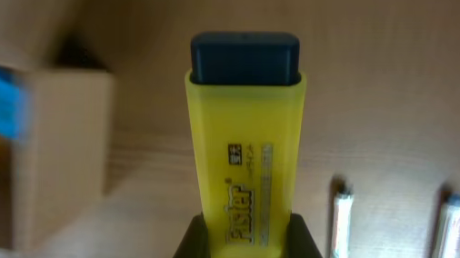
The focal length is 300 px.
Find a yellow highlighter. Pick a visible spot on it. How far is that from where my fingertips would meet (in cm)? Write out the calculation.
Where the fingertips would meet: pixel (248, 229), depth ≈ 9.5 cm
Yellow highlighter: pixel (245, 80), depth ≈ 6.4 cm
Ahead = object depth - fingertip depth = 6.4 - 9.5 = -3.1 cm
Right of the fingertips ≈ -0.1 cm
Down from the fingertips ≈ -4.4 cm
Total distance = sqrt(ahead^2 + right^2 + down^2) = sqrt((-3.1)^2 + (-0.1)^2 + (-4.4)^2) = 5.4 cm
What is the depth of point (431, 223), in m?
0.29
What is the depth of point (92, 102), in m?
0.27
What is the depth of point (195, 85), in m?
0.06
